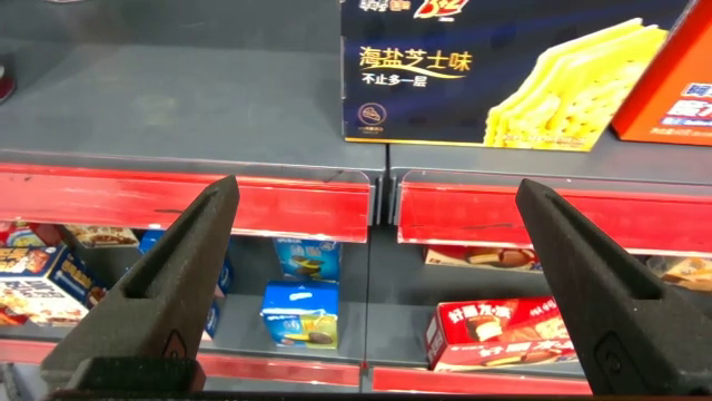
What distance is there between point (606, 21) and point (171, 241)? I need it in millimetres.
210 millimetres
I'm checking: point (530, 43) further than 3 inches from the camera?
yes
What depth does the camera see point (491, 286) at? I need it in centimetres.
62.5 centimetres
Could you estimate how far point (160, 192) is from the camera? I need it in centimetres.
23.2 centimetres
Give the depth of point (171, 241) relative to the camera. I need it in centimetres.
8.8 centimetres
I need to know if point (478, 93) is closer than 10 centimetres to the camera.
no
